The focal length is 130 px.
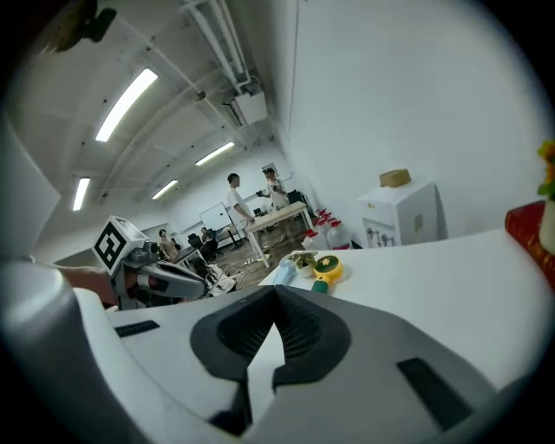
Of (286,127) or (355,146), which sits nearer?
(355,146)

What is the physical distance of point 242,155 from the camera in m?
4.87

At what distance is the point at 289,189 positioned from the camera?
4975 millimetres

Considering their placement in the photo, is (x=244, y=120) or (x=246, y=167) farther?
(x=246, y=167)

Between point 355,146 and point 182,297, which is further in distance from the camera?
point 355,146

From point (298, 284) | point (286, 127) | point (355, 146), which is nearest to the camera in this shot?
point (298, 284)

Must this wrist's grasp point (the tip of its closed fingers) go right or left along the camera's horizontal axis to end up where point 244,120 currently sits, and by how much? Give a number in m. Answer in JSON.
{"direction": "left", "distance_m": 0.703}

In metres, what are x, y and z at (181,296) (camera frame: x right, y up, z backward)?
(-0.138, -0.113, -0.154)

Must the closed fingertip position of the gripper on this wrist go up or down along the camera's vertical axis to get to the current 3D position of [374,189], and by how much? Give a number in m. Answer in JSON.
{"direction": "up", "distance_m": 0.213}

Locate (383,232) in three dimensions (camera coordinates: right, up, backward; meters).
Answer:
(0.507, -0.062, -0.509)

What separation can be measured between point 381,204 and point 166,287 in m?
0.70

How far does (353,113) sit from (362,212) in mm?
691

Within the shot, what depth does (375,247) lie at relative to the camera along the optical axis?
2.077ft

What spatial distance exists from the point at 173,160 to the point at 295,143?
3961 mm

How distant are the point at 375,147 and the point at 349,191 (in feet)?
2.08

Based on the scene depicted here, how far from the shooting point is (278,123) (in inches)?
117.33

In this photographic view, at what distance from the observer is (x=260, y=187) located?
5061 mm

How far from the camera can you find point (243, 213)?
239.6cm

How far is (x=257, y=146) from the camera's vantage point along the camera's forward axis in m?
4.80

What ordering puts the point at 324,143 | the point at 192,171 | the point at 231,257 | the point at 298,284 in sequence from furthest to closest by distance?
the point at 192,171
the point at 231,257
the point at 324,143
the point at 298,284

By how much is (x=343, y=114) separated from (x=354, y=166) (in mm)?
439

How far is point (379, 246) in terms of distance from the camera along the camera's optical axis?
1.915 feet

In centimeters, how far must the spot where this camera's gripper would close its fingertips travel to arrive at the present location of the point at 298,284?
30.5

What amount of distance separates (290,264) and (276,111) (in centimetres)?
345.7

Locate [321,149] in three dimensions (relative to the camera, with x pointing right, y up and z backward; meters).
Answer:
(0.586, 0.889, -1.499)

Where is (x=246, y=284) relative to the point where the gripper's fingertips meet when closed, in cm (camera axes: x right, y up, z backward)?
(-45.8, -102.0, -189.9)

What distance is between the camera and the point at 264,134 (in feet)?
14.32
